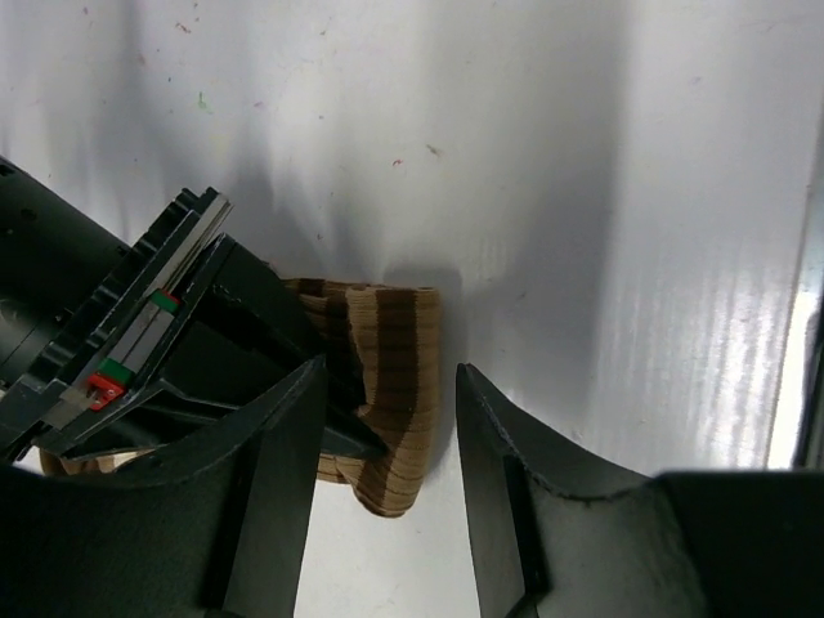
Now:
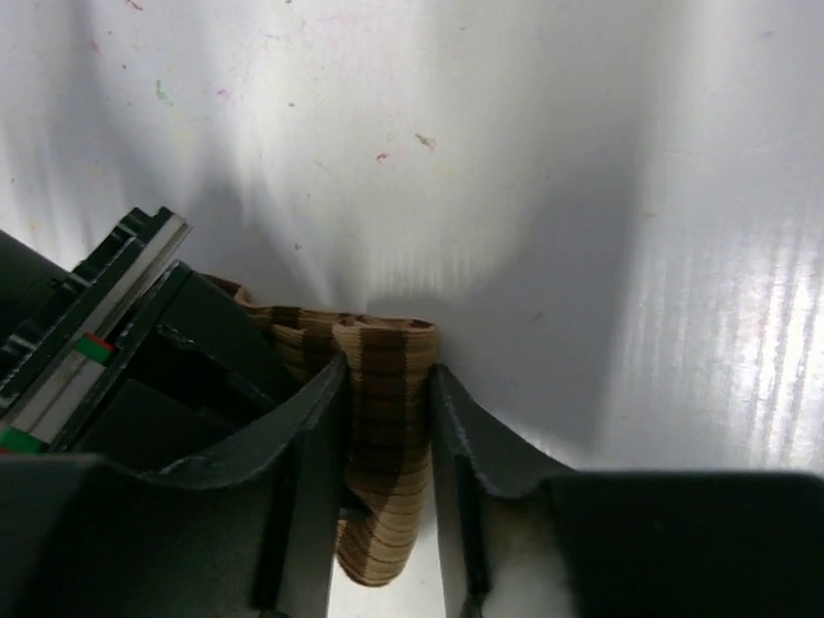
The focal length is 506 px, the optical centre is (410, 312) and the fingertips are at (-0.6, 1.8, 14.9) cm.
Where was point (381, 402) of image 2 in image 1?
[396, 351]
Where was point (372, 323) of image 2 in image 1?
[387, 288]
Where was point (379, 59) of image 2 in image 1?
[398, 84]
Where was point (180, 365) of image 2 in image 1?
[232, 318]
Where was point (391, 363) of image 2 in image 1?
[403, 318]
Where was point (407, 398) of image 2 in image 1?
[418, 347]
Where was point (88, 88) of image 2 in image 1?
[133, 96]
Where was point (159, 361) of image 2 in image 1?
[214, 314]
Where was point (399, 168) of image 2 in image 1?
[412, 172]
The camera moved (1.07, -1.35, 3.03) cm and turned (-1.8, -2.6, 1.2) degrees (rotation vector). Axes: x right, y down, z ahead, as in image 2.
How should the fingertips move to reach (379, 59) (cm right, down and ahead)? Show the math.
Match in image 1: (398, 84)
Lens distortion: small
Without the rotation = (398, 84) rotated by (1.8, 2.6, -1.2) degrees = (416, 65)
Disparity in x = 416 - 379 = 37 px
Pixels from centre = 416 - 410 = 6 px
Depth = (focal length * move right - pixels from centre * move ahead) / disparity = (506 * 1.07 - 6 * 3.03) / 37 = (541.42 - 18.18) / 37 = 523.24 / 37 = 14.1 cm
Right of the camera = (x - centre x) * depth / focal length = (379 - 410) * 14.1 / 506 = -0.9 cm
Down from the camera = (y - centre y) * depth / focal length = (59 - 312) * 14.1 / 506 = -7.0 cm
Offset = (right, down, depth) - fingertips = (-0.9, -7.0, 14.1) - (-0.6, 1.8, 14.9) = (-0.3, -8.8, -0.8) cm
Is that point where the fingertips would close? no
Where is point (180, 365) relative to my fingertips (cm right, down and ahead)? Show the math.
Match in image 1: (232, 318)
Lens distortion: small
Without the rotation = (232, 318) rotated by (1.8, 2.6, -1.2) degrees = (257, 306)
Disparity in x = 257 - 180 = 77 px
Pixels from centre = 257 - 410 = -153 px
Depth = (focal length * move right - pixels from centre * move ahead) / disparity = (506 * 1.07 - (-153) * 3.03) / 77 = (541.42 - (-463.59)) / 77 = 1005.01 / 77 = 13.1 cm
Right of the camera = (x - centre x) * depth / focal length = (180 - 410) * 13.1 / 506 = -6.0 cm
Down from the camera = (y - centre y) * depth / focal length = (365 - 312) * 13.1 / 506 = 1.4 cm
Offset = (right, down, depth) - fingertips = (-6.0, 1.4, 13.1) - (-0.6, 1.8, 14.9) = (-5.4, -0.4, -1.8) cm
Is that point where the fingertips would close? no
